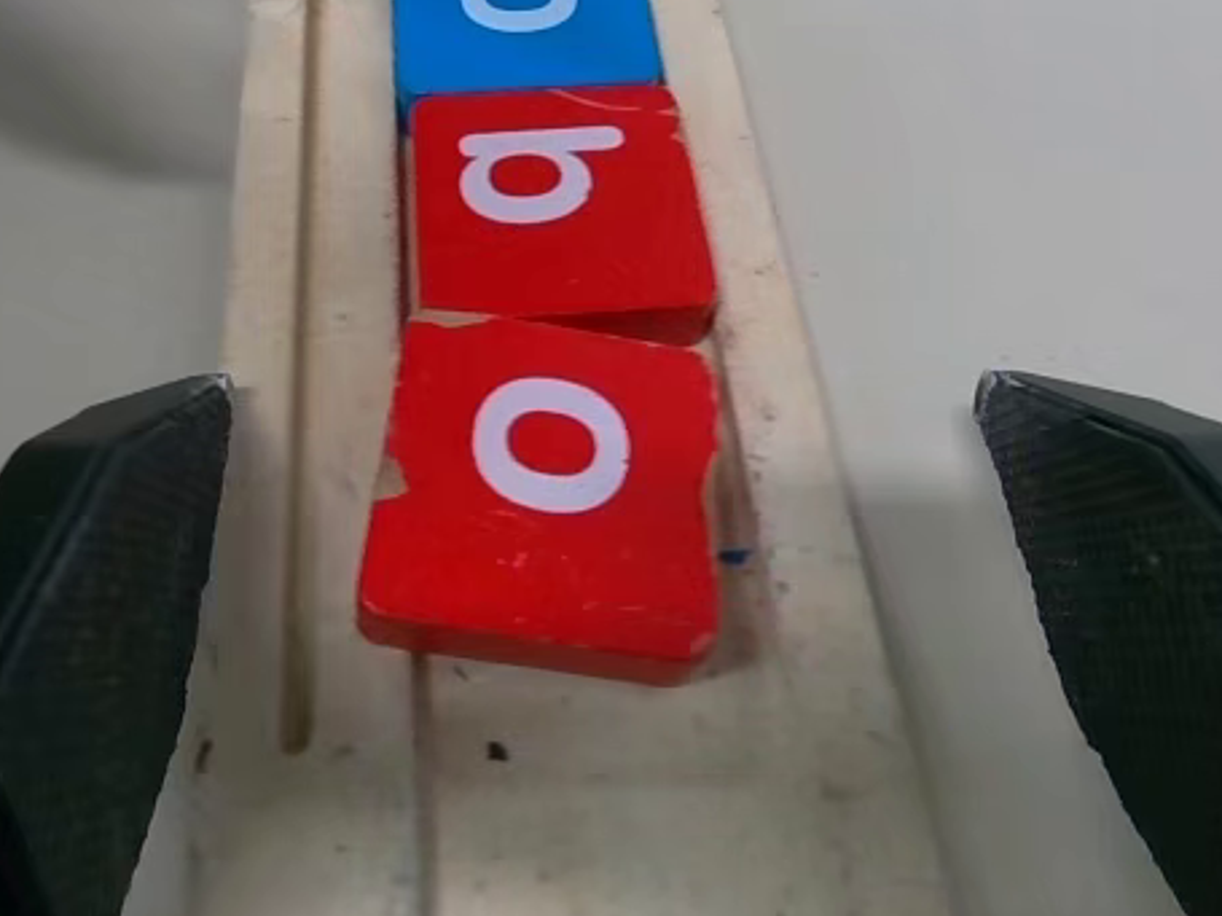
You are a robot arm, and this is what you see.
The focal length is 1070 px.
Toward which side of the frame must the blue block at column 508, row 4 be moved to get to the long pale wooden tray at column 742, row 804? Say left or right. right
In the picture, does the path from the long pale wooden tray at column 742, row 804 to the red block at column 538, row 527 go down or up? up
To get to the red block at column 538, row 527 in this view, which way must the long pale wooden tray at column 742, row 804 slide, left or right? left
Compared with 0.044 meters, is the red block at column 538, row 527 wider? no
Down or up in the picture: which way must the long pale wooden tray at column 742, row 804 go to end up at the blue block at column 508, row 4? up
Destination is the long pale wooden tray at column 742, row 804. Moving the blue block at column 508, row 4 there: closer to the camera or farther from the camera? closer
